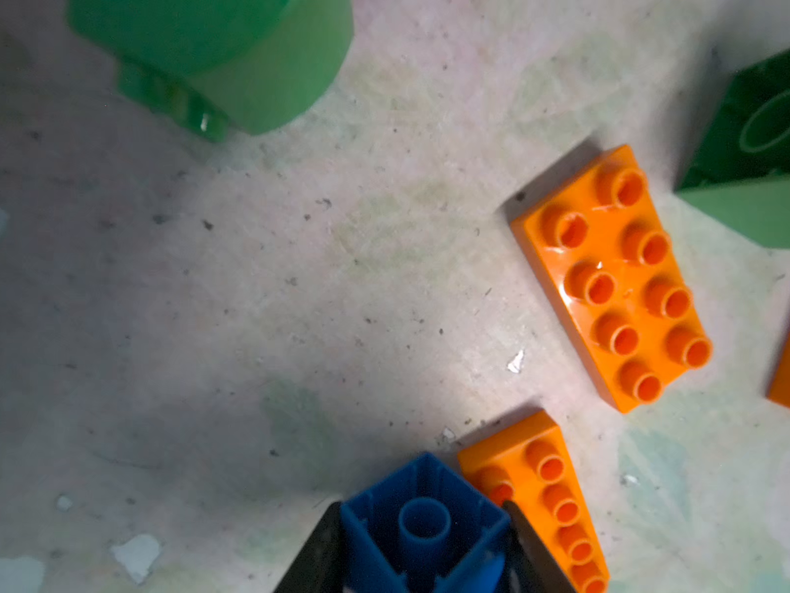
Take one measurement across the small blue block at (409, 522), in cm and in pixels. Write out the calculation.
Actual size ~ 4.1 cm
Edges: (342, 522), (509, 522)
Size in the image = 509 - 342 = 167 px
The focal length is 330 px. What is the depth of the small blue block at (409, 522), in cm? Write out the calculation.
Depth = focal length * actual size / size in the image = 330 * 4.1 / 167 = 8.1 cm
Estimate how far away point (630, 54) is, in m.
0.085
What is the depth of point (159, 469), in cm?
9.6
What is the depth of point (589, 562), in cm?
11.0
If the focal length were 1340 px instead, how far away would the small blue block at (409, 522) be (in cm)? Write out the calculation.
Depth = focal length * actual size / size in the image = 1340 * 4.1 / 167 = 32.9 cm
